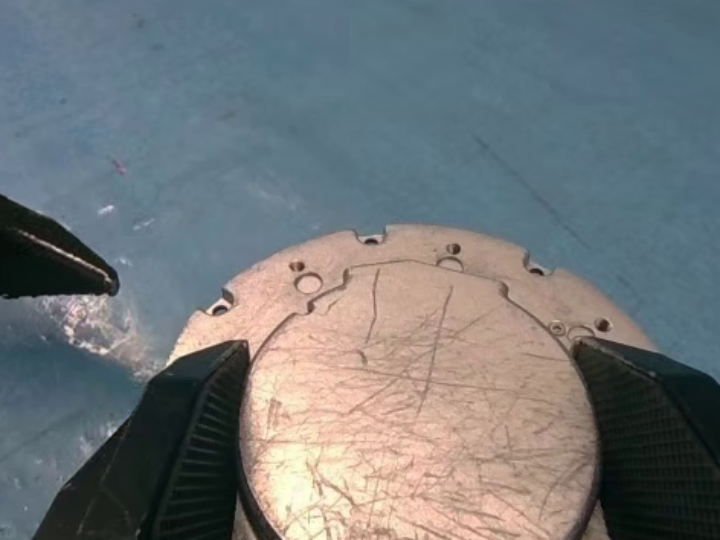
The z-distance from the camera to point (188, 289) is 175 mm.
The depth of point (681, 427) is 72 mm.
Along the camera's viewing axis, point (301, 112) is 230 mm out.
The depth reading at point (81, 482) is 65 mm.
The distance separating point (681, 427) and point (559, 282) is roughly 47 mm.
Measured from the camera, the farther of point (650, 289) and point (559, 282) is point (650, 289).
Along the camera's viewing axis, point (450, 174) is 209 mm out.
